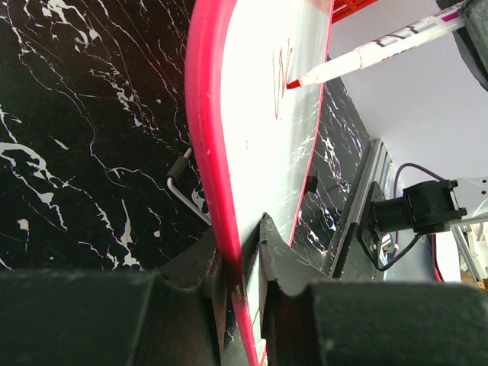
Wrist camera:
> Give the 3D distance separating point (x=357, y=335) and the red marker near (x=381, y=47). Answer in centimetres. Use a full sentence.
Between point (x=357, y=335) and the red marker near (x=381, y=47), the distance is 13.4 cm.
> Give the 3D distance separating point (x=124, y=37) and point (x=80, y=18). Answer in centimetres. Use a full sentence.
Between point (x=124, y=37) and point (x=80, y=18), the distance is 3.7 cm.
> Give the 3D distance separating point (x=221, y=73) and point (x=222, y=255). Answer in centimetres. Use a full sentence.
Between point (x=221, y=73) and point (x=222, y=255), the distance is 6.0 cm.
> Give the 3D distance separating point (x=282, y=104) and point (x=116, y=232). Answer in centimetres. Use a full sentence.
Between point (x=282, y=104) and point (x=116, y=232), the distance is 15.2 cm.
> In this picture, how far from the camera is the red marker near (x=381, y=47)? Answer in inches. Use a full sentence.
The red marker near (x=381, y=47) appears at a camera distance of 5.1 in.
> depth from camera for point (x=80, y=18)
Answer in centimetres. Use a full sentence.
Point (x=80, y=18) appears at a camera distance of 24.4 cm.
